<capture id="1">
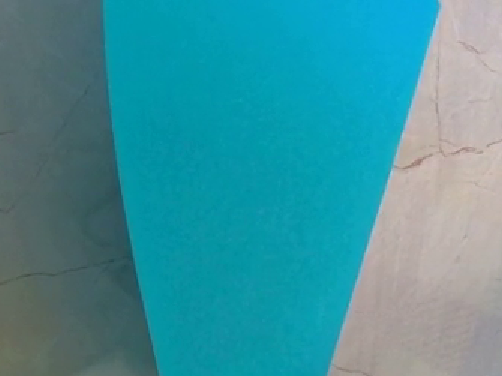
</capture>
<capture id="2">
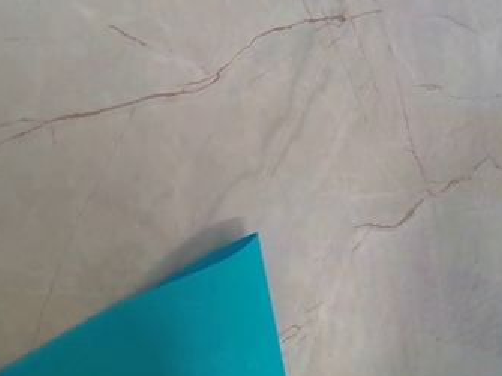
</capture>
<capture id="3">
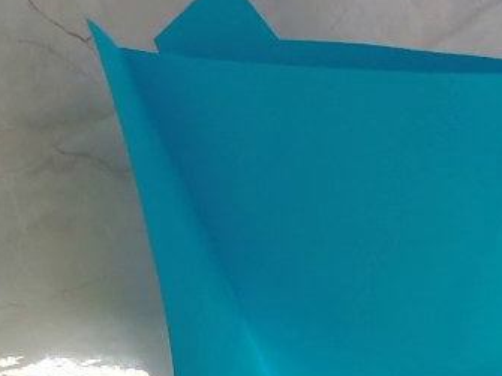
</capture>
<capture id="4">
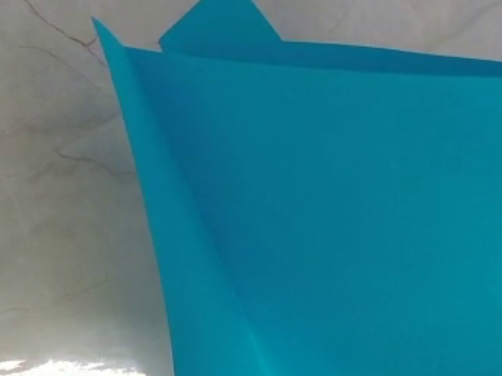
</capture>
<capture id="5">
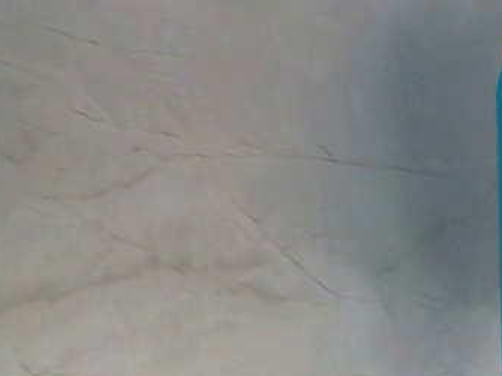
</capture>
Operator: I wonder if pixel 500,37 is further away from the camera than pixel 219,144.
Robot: Yep.
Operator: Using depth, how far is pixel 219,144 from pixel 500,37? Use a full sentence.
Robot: A string stretched from pixel 219,144 to pixel 500,37 would measure 5.6 in.
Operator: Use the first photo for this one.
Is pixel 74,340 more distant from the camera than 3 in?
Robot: Yep.
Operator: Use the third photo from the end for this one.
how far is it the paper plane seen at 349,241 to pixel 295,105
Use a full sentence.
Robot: A straight line from the paper plane seen at 349,241 to pixel 295,105 would be 1.3 in long.
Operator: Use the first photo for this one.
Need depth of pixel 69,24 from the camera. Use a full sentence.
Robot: The depth of pixel 69,24 is 3.3 in.
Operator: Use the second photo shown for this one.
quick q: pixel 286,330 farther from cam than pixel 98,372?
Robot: Yep.
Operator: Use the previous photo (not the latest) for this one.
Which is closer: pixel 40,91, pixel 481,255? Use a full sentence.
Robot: Of pixel 481,255 and pixel 40,91, the one nearer the lens is pixel 40,91.
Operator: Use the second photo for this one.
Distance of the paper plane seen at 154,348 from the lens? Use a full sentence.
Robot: Looking through the camera, the paper plane seen at 154,348 is about 3.6 in away.
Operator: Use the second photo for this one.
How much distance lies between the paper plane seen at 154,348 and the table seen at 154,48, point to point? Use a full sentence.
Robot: Between the paper plane seen at 154,348 and the table seen at 154,48, the distance is 1.8 in.
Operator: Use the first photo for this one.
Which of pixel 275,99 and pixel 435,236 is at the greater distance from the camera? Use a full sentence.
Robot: Of pixel 275,99 and pixel 435,236, the more remote from the camera is pixel 435,236.
